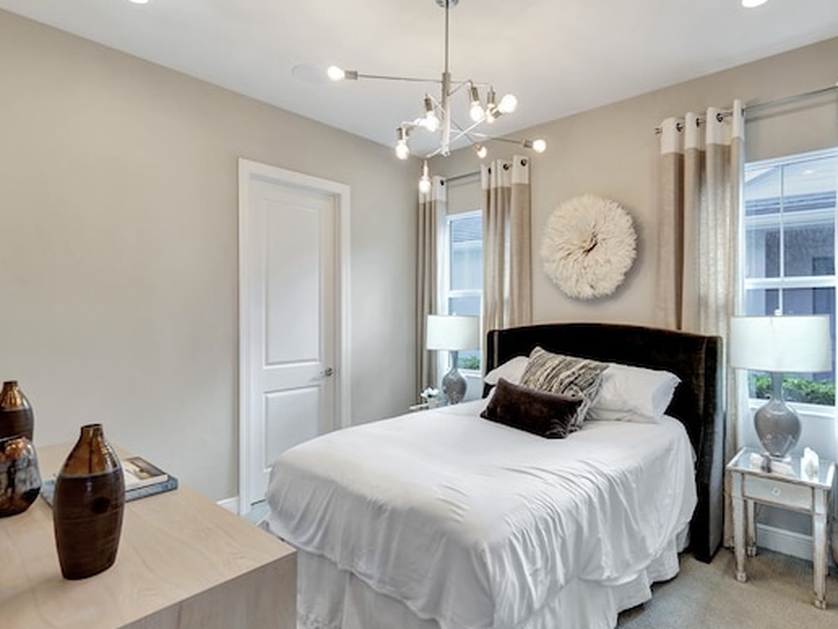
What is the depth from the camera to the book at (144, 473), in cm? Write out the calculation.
Opposite edges: (125, 484), (168, 474)
Actual size across the line of sight: about 12.8 cm
Size in pixels = sqrt((168 - 125)^2 + (484 - 474)^2) = 44 px
Focal length: about 490 px
Depth = focal length * actual size / size in pixels = 490 * 12.8 / 44 = 142.5 cm
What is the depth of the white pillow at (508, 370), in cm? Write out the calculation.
Opposite edges: (484, 382), (528, 357)
Actual size across the line of sight: about 34.1 cm
Size in pixels = sqrt((528 - 484)^2 + (382 - 357)^2) = 51 px
Depth = focal length * actual size / size in pixels = 490 * 34.1 / 51 = 327.6 cm
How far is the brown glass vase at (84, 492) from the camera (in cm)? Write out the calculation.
Opposite edges: (88, 424), (88, 578)
Actual size across the line of sight: about 29.5 cm
Size in pixels = 578 - 424 = 154 px
Depth = focal length * actual size / size in pixels = 490 * 29.5 / 154 = 93.9 cm
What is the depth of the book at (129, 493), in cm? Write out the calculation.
Opposite edges: (41, 492), (177, 486)
Actual size across the line of sight: about 36.6 cm
Size in pixels = sqrt((177 - 41)^2 + (492 - 486)^2) = 136 px
Depth = focal length * actual size / size in pixels = 490 * 36.6 / 136 = 131.9 cm
